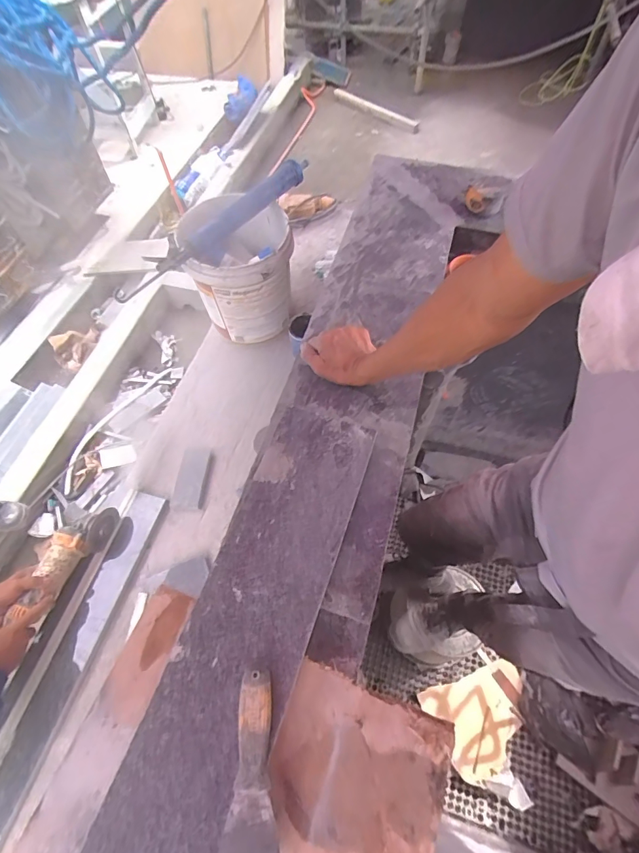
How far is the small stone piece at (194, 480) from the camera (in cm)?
106.4
